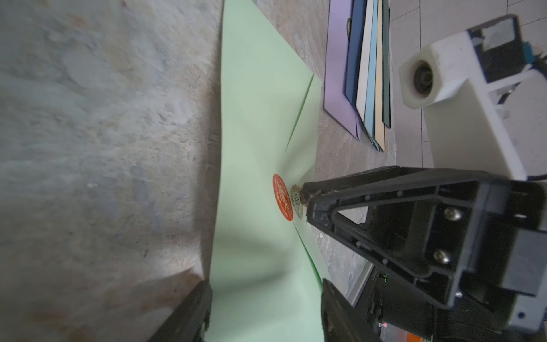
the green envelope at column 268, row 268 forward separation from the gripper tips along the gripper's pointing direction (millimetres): 20
